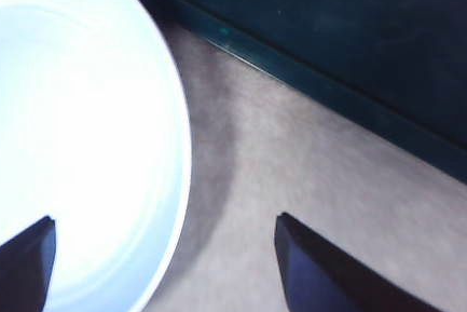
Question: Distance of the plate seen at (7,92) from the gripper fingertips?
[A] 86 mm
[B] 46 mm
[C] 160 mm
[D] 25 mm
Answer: C

